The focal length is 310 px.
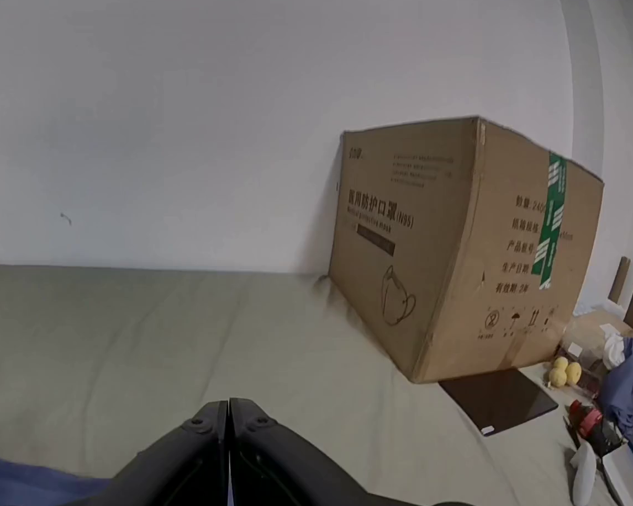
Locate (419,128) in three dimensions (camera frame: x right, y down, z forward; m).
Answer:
(0.223, -0.252, 0.609)

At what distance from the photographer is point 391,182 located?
72.3 centimetres

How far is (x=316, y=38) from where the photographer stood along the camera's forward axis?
882 mm

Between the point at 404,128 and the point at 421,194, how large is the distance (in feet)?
0.549

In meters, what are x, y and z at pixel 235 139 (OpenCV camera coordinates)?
(-0.237, -0.352, 0.907)

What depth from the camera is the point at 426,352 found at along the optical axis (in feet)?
1.844

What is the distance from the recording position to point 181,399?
418 mm

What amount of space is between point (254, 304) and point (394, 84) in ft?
2.868

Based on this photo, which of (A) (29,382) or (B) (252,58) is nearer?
(A) (29,382)

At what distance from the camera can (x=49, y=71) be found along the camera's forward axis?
2.092ft

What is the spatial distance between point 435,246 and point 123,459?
59.8cm

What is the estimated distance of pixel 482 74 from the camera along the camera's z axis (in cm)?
108.6

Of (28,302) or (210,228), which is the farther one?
(210,228)

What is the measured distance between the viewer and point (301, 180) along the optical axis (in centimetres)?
100.7

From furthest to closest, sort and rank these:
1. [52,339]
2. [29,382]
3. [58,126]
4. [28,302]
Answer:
[58,126]
[28,302]
[52,339]
[29,382]

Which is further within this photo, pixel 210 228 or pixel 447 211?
pixel 210 228

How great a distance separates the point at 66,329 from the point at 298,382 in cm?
49.8

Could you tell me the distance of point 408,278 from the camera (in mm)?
645

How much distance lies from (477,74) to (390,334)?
1107 millimetres

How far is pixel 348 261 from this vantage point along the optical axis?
0.954 m

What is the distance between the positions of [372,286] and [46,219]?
41.41 inches

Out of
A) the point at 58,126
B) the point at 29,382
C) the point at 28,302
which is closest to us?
the point at 29,382

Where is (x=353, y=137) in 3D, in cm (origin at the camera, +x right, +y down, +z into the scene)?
(12.6, -35.3, 93.5)
